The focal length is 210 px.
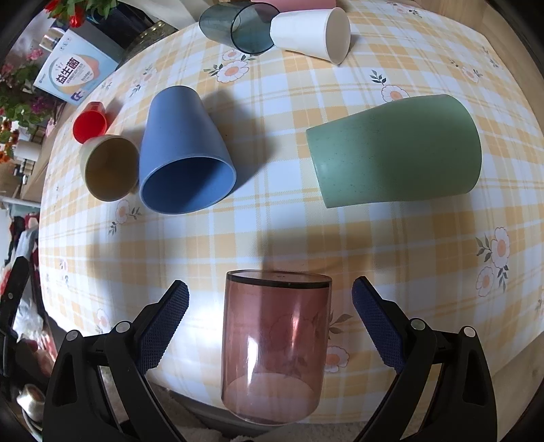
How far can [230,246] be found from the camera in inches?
6.72

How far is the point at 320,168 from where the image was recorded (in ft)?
0.35

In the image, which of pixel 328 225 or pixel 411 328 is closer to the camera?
pixel 411 328

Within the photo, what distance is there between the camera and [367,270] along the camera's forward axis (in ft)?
0.47

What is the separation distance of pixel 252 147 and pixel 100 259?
0.25 meters

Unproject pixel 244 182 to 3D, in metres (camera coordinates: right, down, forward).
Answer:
(-0.020, -0.037, 0.173)

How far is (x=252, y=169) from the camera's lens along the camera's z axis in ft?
0.57

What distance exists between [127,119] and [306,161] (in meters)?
0.28

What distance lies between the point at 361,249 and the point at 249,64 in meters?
0.23

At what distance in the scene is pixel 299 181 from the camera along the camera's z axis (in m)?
0.16

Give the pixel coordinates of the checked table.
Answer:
(289, 238)

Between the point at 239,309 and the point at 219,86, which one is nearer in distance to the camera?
the point at 239,309

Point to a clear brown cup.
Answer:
[273, 343]

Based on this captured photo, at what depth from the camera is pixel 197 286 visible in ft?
0.57

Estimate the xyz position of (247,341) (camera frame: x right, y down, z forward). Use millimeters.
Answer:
(-11, 58, 95)

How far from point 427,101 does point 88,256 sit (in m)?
0.41

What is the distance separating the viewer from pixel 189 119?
0.421ft

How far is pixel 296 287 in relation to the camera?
95mm

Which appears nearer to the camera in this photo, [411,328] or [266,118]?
[411,328]
